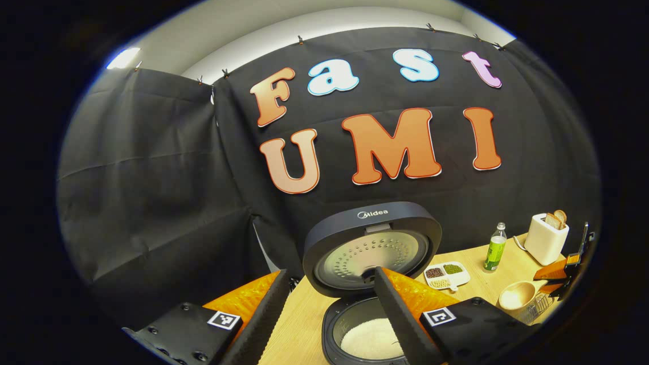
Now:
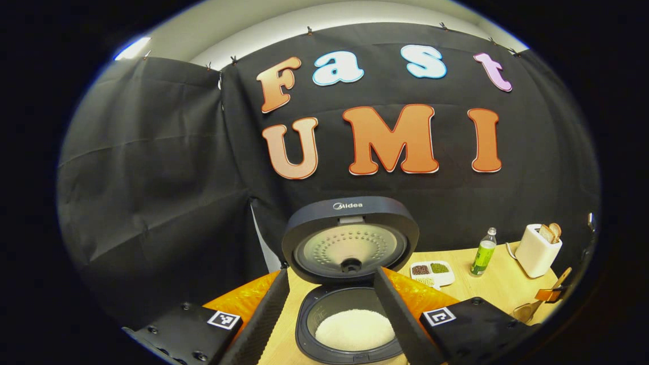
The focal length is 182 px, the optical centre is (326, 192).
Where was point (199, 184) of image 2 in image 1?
[198, 202]
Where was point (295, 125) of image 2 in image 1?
[293, 138]
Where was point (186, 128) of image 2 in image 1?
[181, 145]
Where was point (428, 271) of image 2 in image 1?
[442, 273]
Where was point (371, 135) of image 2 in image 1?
[372, 142]
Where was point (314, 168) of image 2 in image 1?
[316, 181]
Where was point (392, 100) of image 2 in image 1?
[389, 106]
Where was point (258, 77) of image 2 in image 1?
[252, 90]
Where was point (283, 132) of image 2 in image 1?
[281, 146]
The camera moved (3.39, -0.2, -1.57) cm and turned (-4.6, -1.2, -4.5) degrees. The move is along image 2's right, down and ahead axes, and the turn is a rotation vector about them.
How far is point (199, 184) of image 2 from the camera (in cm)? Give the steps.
Match in image 1: (198, 202)
Lens distortion: too large to triangulate
Depth by eye ≈ 73.2 cm
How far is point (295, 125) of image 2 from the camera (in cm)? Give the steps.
Match in image 1: (293, 138)
Lens distortion: too large to triangulate
Depth by eye ≈ 78.7 cm
